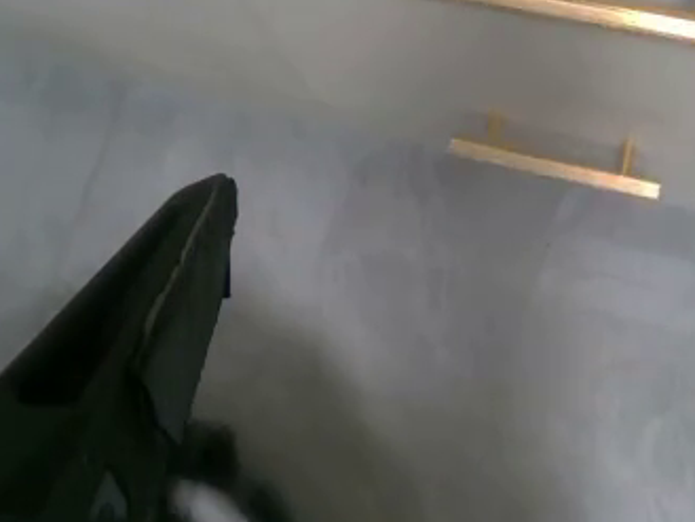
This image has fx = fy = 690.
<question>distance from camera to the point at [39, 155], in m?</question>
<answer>0.79 metres</answer>
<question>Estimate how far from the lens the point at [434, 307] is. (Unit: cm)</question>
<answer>66 centimetres</answer>
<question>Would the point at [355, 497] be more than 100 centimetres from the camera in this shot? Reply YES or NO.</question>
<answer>NO</answer>
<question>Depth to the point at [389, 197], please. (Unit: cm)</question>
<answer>68 centimetres</answer>
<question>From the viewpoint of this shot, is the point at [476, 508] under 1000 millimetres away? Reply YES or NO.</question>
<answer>YES</answer>
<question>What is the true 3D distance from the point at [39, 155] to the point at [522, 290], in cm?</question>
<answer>54 centimetres</answer>
